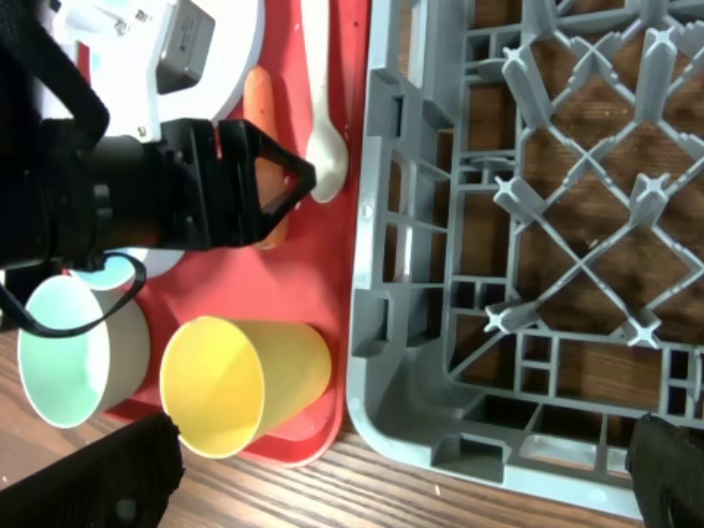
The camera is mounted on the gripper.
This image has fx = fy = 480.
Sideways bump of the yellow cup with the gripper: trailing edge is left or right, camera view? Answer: Right.
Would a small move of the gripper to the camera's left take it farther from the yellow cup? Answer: No.
